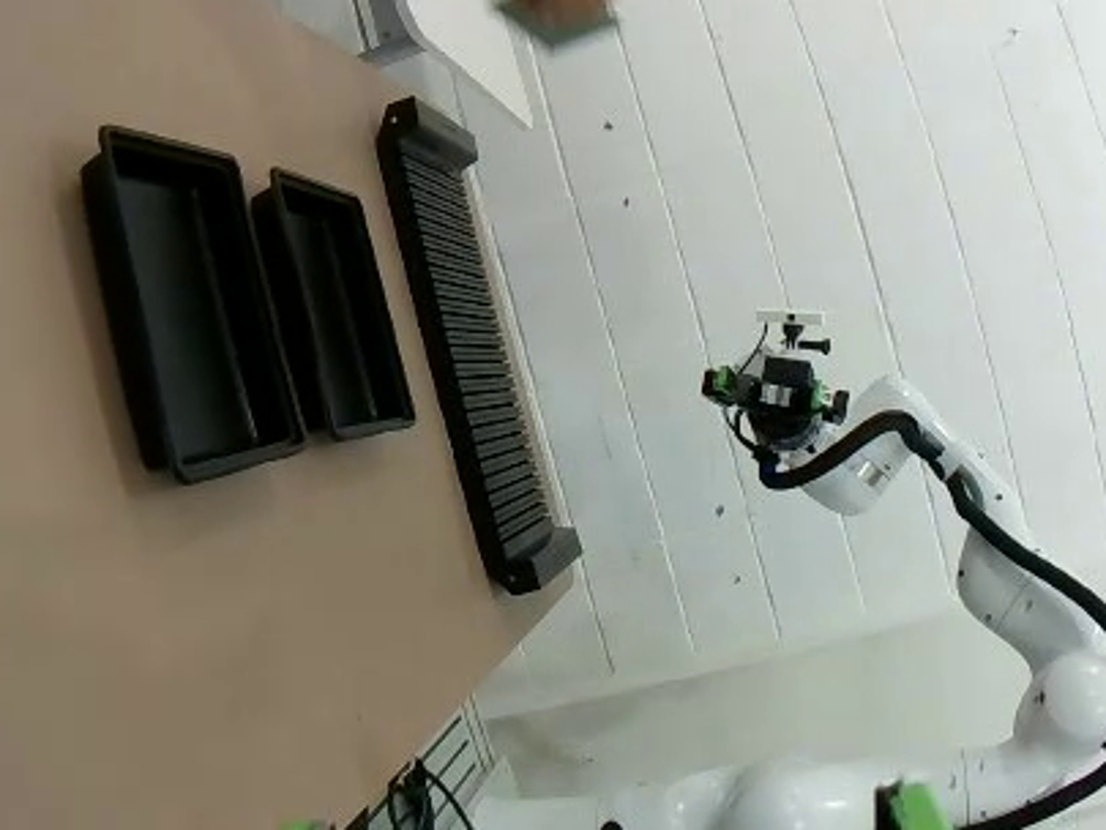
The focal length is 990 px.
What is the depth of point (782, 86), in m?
1.946
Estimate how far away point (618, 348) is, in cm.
207.7
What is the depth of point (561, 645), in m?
2.189
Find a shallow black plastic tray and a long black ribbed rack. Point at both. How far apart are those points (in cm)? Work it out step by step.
Shallow black plastic tray: pixel (178, 263), depth: about 51.5 cm
Long black ribbed rack: pixel (427, 148), depth: about 90.8 cm
Difference in the image plane: about 22.0 cm
Depth difference = 90.8 - 51.5 = 39.3 cm
Straight-line distance = sqrt(difference in the image plane^2 + depth difference^2) = sqrt(22.0^2 + 39.3^2) = 45.0 cm
